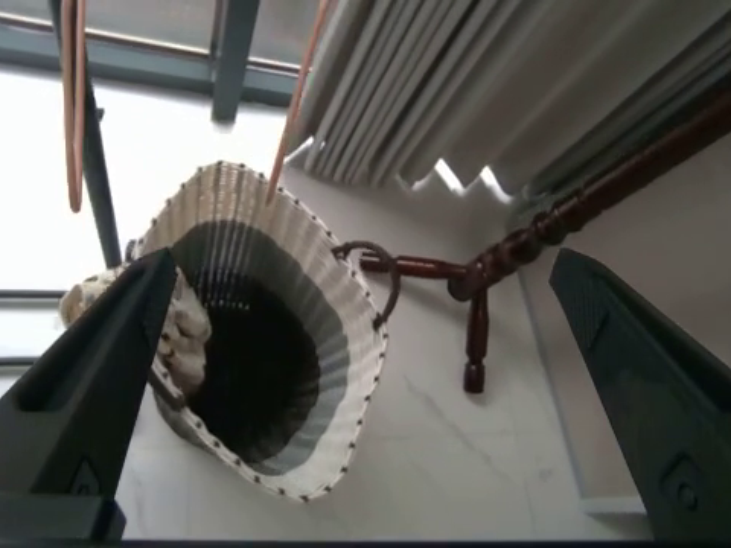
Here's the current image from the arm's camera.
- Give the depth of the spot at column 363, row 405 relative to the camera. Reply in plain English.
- Close to 72.3 cm.
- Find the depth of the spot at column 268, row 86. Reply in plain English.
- Depth: 138.7 cm.
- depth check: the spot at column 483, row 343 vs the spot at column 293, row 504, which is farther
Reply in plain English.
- The spot at column 483, row 343 sits farther back.
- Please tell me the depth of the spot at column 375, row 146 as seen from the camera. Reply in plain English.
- 130.5 cm from the camera.
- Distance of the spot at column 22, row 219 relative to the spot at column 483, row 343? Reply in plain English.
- I'd say 114.0 cm.
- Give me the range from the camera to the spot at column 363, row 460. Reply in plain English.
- 114.8 cm, roughly.
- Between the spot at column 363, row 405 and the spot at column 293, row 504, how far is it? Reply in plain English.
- It's about 47.2 cm.
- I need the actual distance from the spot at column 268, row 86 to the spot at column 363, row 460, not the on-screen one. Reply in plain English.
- That's roughly 103.6 cm.
